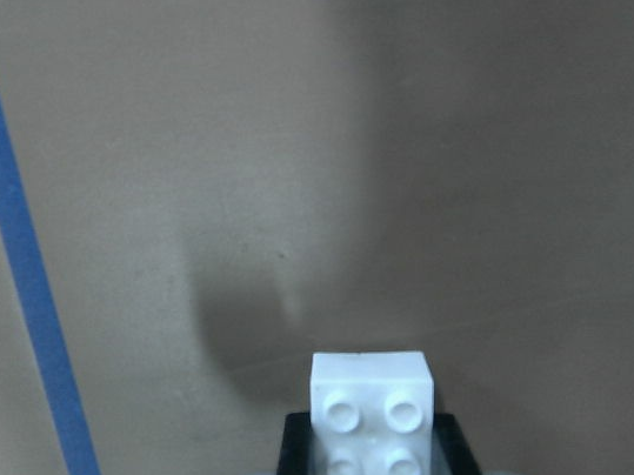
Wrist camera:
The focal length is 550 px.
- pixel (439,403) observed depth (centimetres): 16.8
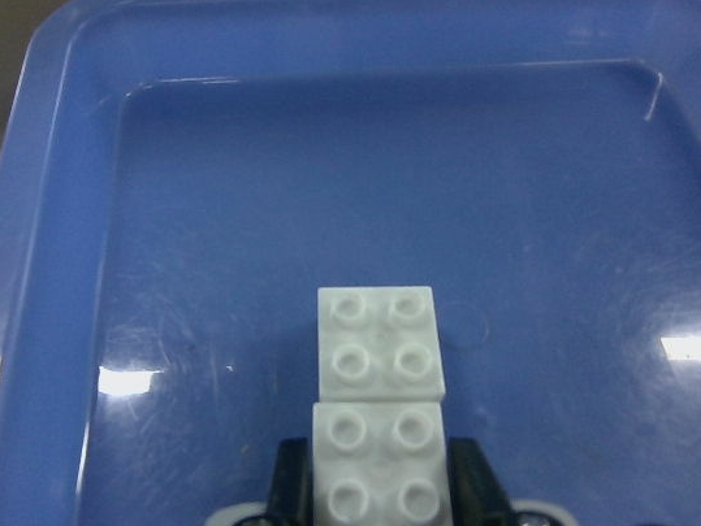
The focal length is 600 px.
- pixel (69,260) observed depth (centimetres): 18.0
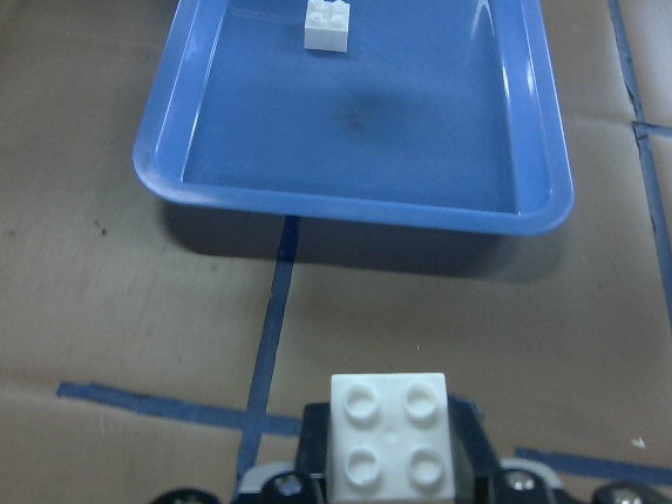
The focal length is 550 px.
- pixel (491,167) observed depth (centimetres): 37.2
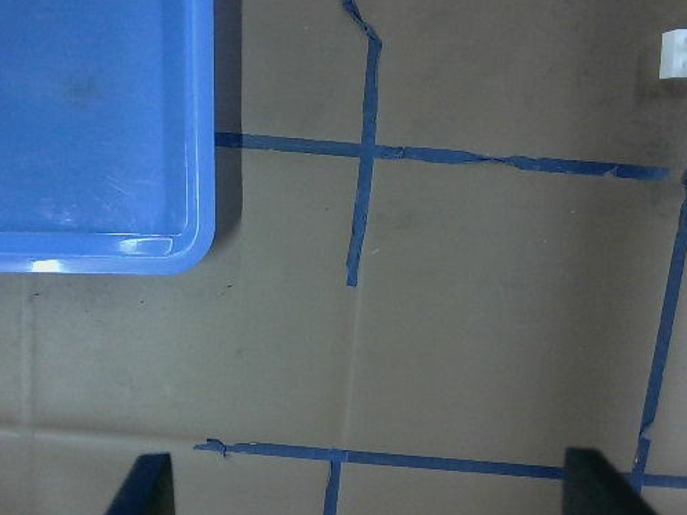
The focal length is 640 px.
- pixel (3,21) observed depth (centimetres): 44.0
